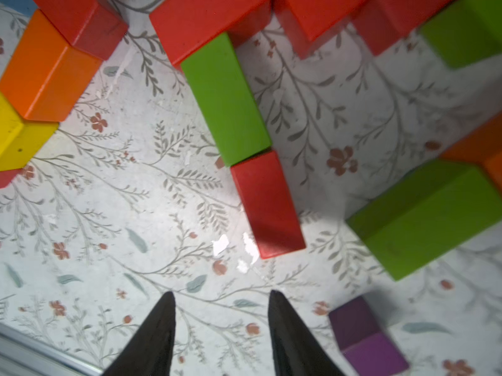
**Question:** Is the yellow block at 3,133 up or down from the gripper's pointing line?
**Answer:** up

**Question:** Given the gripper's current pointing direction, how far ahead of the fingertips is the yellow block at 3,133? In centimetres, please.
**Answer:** approximately 8.5 centimetres

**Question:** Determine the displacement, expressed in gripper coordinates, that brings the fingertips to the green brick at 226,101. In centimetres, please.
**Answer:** left: 0.1 centimetres, then up: 7.4 centimetres, then forward: 6.0 centimetres

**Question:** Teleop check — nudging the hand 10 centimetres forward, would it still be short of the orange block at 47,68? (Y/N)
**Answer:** N

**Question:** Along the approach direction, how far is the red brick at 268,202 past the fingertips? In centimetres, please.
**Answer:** approximately 4.4 centimetres

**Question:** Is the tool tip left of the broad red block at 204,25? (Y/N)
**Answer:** N

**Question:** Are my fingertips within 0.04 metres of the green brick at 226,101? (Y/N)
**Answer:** N

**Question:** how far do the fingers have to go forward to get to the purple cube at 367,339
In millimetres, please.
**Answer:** approximately 13 millimetres

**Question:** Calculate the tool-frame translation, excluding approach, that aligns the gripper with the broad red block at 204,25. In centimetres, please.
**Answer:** left: 1.2 centimetres, then up: 10.8 centimetres

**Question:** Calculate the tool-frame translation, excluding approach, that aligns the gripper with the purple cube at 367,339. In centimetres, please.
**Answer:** right: 8.5 centimetres, then down: 4.7 centimetres

